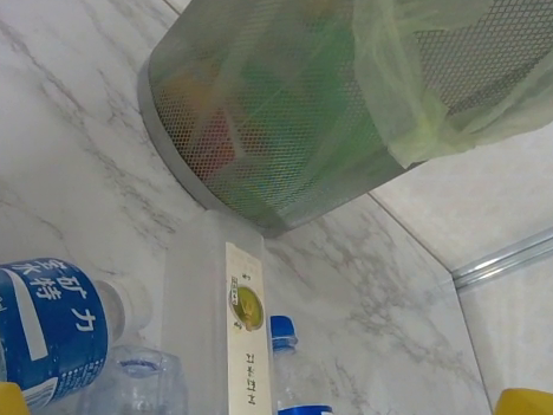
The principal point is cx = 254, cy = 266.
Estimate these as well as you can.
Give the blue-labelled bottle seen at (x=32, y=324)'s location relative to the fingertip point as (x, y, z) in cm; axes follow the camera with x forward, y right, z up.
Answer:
(7.9, -8.5, 0.8)
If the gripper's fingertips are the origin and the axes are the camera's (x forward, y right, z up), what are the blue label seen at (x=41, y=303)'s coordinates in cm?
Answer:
(8.5, -8.4, 1.5)
